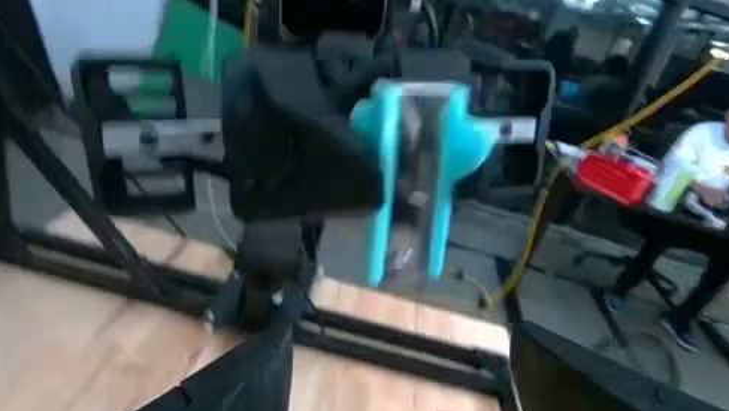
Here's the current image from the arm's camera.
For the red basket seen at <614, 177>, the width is 17.3 cm.
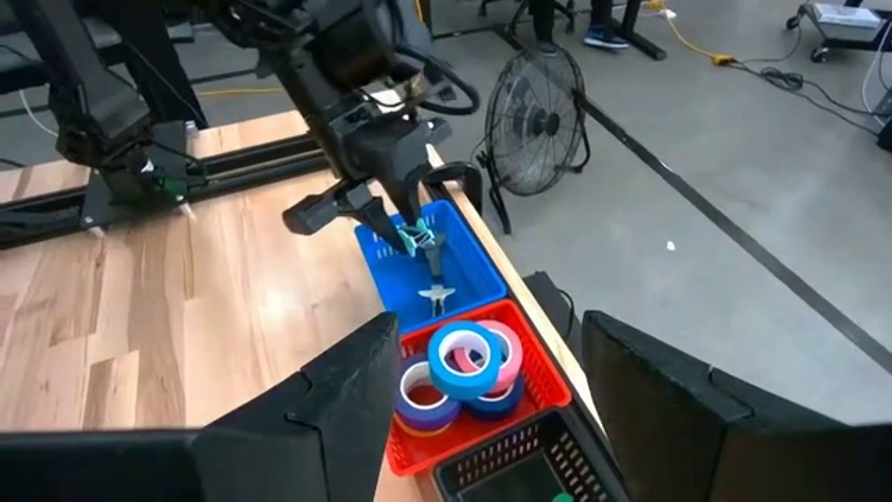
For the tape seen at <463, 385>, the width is 5.9 cm.
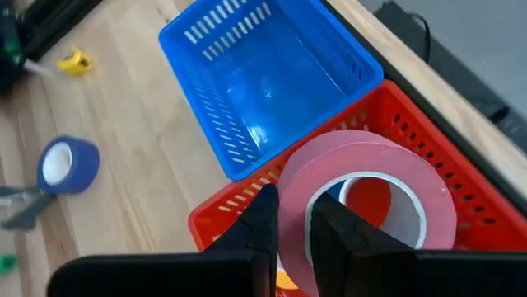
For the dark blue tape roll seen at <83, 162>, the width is 6.5 cm.
